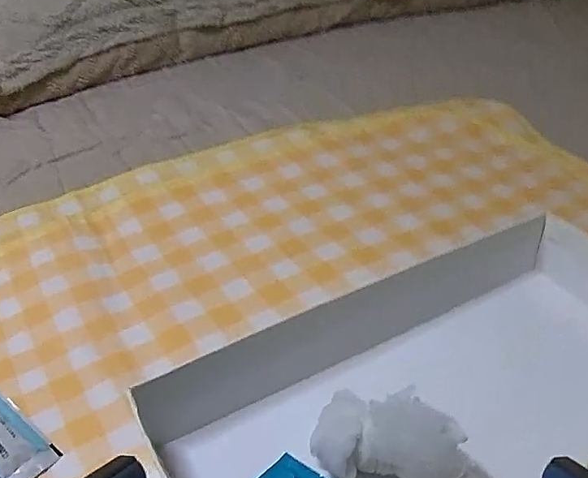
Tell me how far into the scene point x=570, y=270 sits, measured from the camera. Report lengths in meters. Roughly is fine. 0.41 meters, roughly.
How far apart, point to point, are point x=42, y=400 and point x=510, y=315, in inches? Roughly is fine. Approximately 12 inches.
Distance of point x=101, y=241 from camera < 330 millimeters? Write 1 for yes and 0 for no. 0
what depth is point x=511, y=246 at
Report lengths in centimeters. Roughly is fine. About 41 centimeters from the camera.
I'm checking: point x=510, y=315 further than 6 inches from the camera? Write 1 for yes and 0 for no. 1
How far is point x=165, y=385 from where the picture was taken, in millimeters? Its depth is about 294 millimeters.
